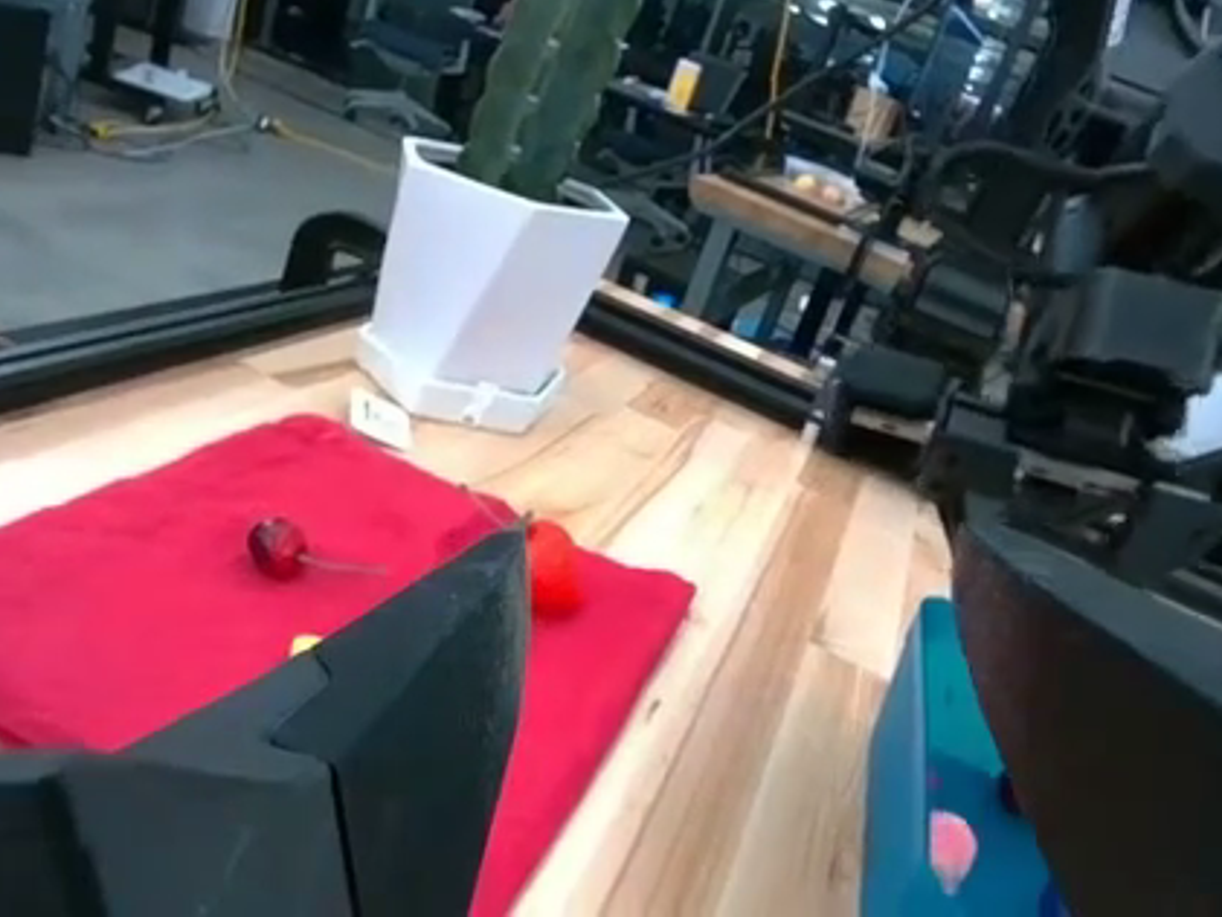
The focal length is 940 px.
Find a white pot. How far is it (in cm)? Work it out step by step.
Location: (497, 259)
Edge pixels: (385, 264), (577, 323)
Size in pixels = √((577 - 385)² + (323 - 264)²) = 201 px
Real size ≈ 11.6 cm
Depth = focal length × real size / size in pixels = 940 × 11.6 / 201 = 54.2 cm
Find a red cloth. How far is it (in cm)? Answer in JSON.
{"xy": [7, 622], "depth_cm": 30.1}
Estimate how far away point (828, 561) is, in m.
0.57
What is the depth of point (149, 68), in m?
3.81
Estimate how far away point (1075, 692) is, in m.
0.08
